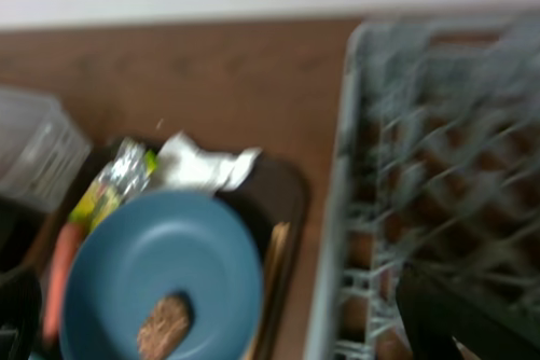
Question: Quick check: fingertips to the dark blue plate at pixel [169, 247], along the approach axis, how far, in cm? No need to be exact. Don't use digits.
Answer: twenty-five centimetres

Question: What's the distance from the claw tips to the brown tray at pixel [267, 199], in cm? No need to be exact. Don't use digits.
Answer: thirty centimetres

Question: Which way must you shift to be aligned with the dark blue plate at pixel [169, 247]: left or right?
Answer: left

